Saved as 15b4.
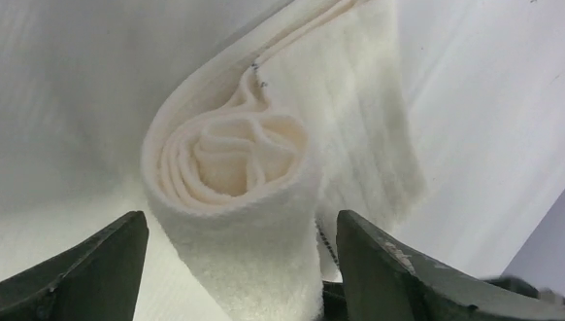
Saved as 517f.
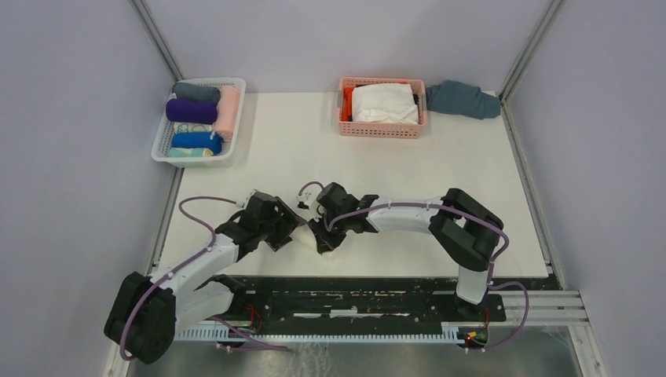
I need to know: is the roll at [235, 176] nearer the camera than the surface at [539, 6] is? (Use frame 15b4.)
yes
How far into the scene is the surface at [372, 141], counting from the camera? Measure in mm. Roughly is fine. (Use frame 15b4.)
247
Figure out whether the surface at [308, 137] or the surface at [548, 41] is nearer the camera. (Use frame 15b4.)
surface at [308, 137]
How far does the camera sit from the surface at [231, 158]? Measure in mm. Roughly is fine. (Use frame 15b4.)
140
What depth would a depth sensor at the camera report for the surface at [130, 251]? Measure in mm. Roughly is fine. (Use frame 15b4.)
123
